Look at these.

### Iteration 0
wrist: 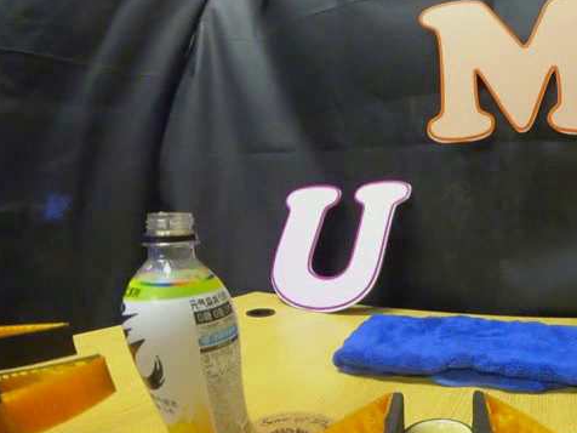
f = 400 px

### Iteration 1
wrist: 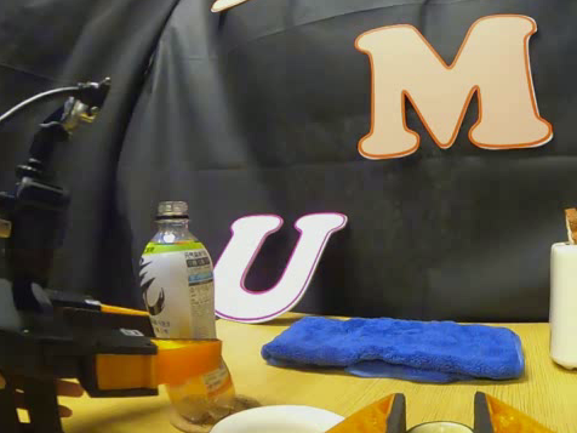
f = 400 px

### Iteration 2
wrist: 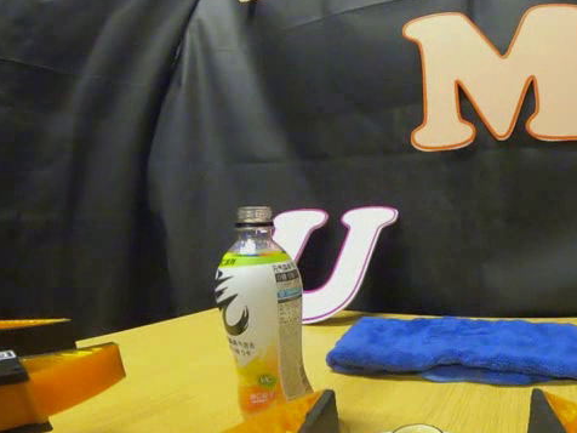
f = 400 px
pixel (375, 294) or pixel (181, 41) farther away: Pixel (181, 41)
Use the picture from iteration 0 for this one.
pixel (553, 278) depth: 56.5 cm
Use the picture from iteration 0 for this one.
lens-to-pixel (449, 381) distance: 36.7 cm
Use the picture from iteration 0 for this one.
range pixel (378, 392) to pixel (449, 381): 8.0 cm
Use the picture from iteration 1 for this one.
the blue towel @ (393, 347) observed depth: 43.2 cm
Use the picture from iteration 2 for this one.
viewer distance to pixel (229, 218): 109.3 cm
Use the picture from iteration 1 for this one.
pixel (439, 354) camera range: 39.4 cm
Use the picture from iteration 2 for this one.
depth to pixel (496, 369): 34.8 cm
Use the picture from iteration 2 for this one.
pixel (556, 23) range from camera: 55.5 cm
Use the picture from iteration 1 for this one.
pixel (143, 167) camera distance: 127.7 cm
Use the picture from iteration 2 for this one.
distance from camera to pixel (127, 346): 63.8 cm
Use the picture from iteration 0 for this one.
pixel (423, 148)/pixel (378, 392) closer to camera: Pixel (378, 392)
